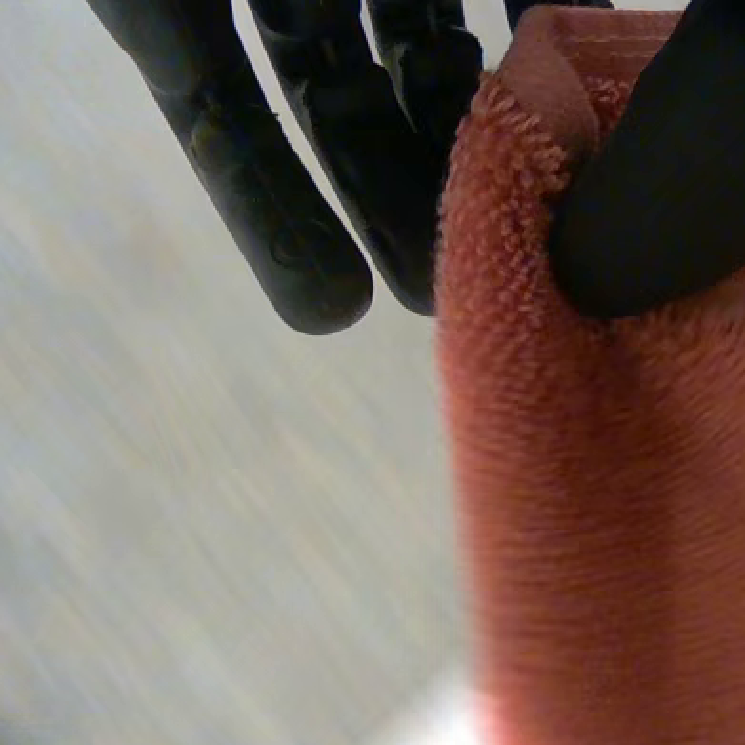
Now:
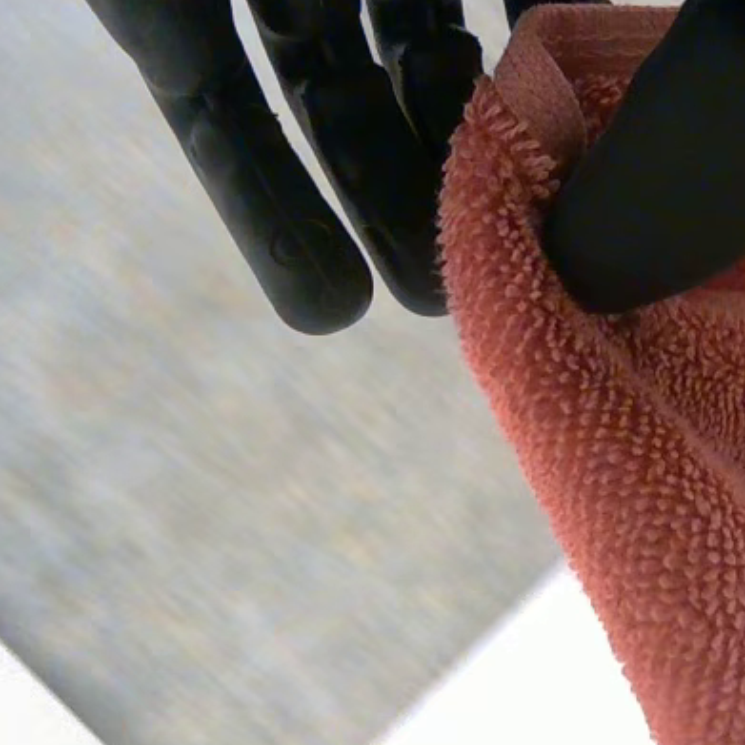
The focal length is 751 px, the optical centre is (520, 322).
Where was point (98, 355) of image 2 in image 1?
[17, 328]
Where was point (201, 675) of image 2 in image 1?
[133, 711]
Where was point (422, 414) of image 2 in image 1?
[398, 397]
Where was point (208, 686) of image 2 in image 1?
[142, 726]
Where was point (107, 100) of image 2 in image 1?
[31, 35]
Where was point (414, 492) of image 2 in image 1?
[390, 492]
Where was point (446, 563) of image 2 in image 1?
[430, 578]
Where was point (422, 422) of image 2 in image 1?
[399, 406]
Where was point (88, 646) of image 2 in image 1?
[0, 675]
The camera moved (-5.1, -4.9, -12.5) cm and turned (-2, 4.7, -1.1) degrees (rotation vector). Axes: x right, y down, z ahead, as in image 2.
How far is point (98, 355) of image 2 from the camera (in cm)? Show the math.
In image 1: (17, 328)
Lens distortion: small
Corrected for the turn = (17, 328) rotated by (2, -4.7, 1.1) degrees = (-78, 290)
Parallax in x = -78 - 98 = -176 px
Pixels from centre = -78 - 520 = -598 px
Depth = (focal length · move right - pixels from centre · move ahead) / parallax = (751 · (-5.1) - (-598) · (-12.5)) / (-176) = (-3830.1 - 7475) / (-176) = -11305.1 / (-176) = 64.2 cm
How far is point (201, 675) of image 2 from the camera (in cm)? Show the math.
In image 1: (133, 711)
Lens distortion: small
Corrected for the turn = (133, 711) rotated by (2, -4.7, 1.1) degrees = (52, 688)
Parallax in x = 52 - 201 = -149 px
Pixels from centre = 52 - 520 = -468 px
Depth = (focal length · move right - pixels from centre · move ahead) / parallax = (751 · (-5.1) - (-468) · (-12.5)) / (-149) = (-3830.1 - 5850) / (-149) = -9680.1 / (-149) = 65.0 cm
